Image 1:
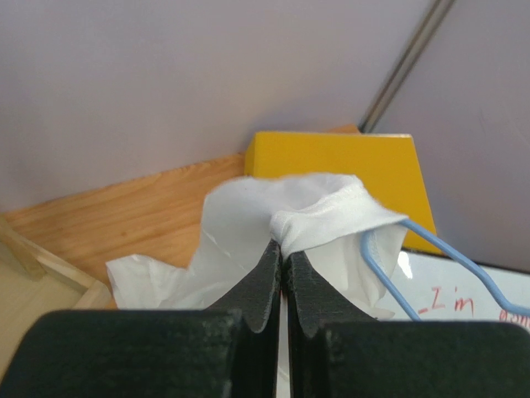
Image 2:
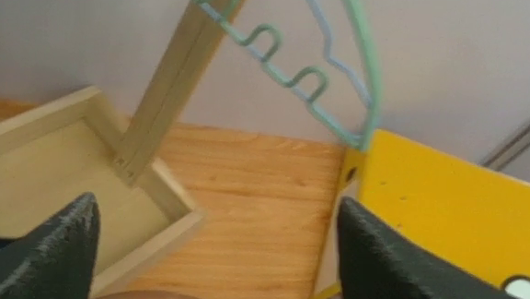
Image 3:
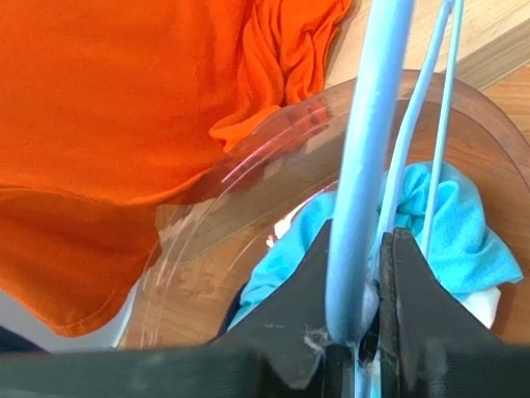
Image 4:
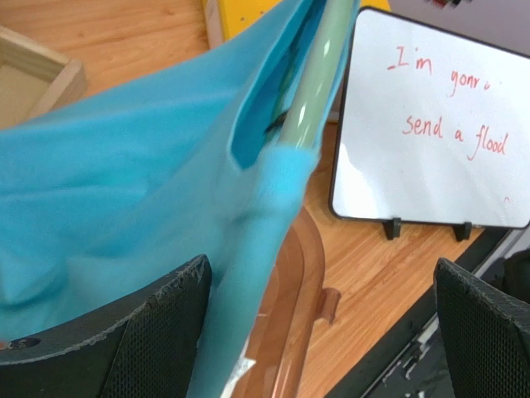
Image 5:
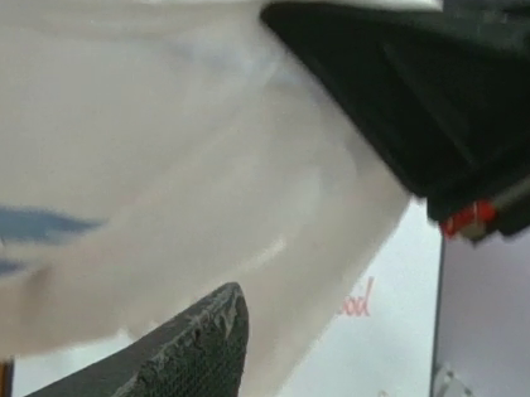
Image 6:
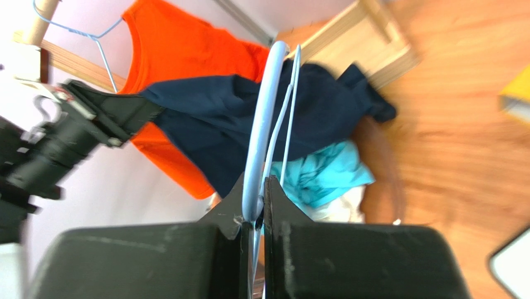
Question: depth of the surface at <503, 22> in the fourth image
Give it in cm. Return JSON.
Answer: {"value_cm": 73.2}

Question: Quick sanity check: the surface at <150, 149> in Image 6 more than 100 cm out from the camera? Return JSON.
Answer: {"value": false}

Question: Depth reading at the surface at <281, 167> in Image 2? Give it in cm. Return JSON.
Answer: {"value_cm": 93.5}

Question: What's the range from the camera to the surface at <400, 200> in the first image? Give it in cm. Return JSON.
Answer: {"value_cm": 57.0}

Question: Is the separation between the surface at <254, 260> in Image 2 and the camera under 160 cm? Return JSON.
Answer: {"value": true}

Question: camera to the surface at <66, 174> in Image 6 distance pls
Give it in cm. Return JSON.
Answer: {"value_cm": 34.6}

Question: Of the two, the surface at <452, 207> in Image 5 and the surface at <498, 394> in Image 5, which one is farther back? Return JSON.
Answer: {"value": "surface at <498, 394> in Image 5"}

